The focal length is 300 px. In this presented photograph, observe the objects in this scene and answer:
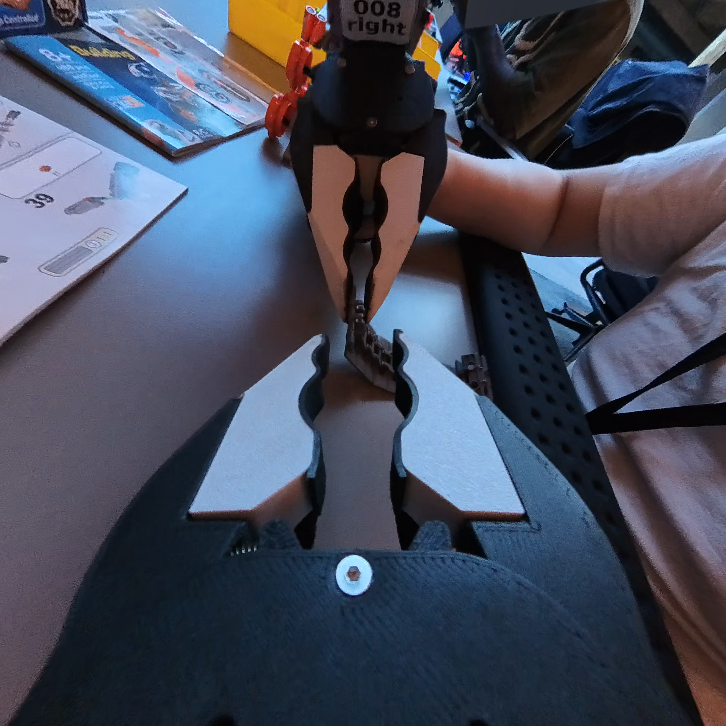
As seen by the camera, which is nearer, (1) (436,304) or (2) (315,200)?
(2) (315,200)

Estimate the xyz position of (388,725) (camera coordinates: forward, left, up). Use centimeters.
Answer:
(3.7, -0.3, -4.4)

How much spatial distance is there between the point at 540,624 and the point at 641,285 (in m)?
1.95

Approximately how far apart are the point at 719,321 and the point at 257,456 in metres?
0.36

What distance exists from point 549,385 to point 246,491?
0.884 ft

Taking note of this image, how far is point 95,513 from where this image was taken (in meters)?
0.11

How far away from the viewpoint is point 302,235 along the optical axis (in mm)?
253

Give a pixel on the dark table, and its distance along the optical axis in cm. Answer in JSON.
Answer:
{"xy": [177, 334], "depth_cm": 16.1}

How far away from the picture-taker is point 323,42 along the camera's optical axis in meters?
0.29

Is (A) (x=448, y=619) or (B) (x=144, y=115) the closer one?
(A) (x=448, y=619)

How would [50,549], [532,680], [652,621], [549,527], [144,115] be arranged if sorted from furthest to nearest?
[144,115] → [652,621] → [50,549] → [549,527] → [532,680]

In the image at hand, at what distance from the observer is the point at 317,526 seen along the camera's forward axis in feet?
0.47

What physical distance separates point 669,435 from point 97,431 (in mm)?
375

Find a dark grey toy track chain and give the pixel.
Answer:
(369, 349)

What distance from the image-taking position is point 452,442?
79mm

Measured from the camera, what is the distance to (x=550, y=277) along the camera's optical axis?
8.304 feet

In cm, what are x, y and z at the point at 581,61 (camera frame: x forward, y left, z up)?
(74.7, -53.6, 74.0)

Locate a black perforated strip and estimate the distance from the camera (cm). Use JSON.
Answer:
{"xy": [542, 373], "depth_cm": 26.8}

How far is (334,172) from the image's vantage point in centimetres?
17.3

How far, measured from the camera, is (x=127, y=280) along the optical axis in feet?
0.54
